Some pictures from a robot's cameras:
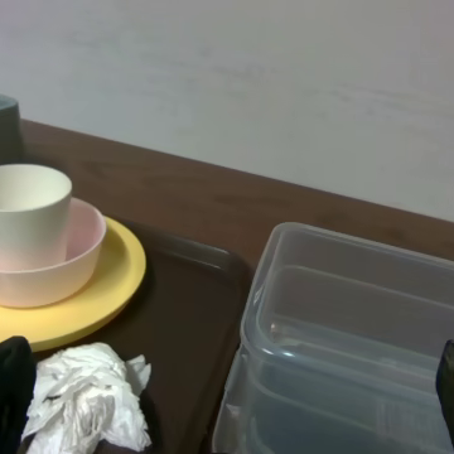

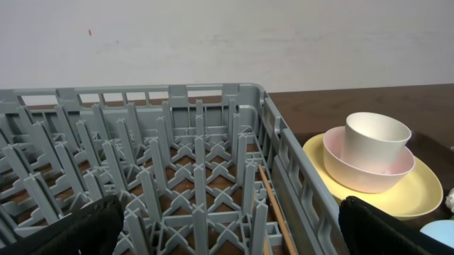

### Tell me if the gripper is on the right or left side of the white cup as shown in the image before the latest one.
right

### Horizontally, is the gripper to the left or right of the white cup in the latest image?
left

